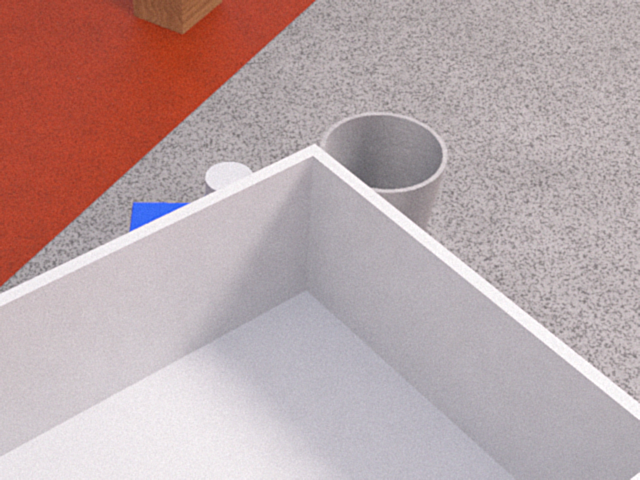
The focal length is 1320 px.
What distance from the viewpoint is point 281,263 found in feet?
2.793

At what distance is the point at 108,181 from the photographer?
1.937 metres

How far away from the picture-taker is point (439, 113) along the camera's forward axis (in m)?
1.044

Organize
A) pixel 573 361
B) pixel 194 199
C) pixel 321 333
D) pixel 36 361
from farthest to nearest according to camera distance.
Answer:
pixel 194 199, pixel 321 333, pixel 36 361, pixel 573 361

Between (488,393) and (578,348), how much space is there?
12.4cm

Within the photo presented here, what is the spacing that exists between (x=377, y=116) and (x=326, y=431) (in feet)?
0.706

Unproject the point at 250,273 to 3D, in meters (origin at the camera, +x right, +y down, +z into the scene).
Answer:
(-0.044, 0.021, 0.835)

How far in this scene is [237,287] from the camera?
83.4 cm

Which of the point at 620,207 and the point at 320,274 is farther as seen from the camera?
the point at 620,207

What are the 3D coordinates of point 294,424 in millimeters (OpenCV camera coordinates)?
(-16, 113, 802)

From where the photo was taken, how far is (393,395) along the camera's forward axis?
82.3 cm

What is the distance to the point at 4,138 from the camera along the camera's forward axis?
200.1 centimetres

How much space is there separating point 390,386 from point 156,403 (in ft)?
0.480

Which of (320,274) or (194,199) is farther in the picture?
(194,199)

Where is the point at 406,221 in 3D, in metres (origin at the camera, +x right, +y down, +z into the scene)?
(0.050, -0.011, 0.767)

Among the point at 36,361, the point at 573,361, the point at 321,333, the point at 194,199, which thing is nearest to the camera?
the point at 573,361

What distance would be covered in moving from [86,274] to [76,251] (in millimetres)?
181

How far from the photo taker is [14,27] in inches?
87.39

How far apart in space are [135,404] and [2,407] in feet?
0.292

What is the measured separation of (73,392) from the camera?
0.786 m

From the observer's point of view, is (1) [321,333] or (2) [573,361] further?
(1) [321,333]

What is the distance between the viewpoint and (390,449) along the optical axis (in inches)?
31.15

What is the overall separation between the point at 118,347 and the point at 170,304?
0.133 feet
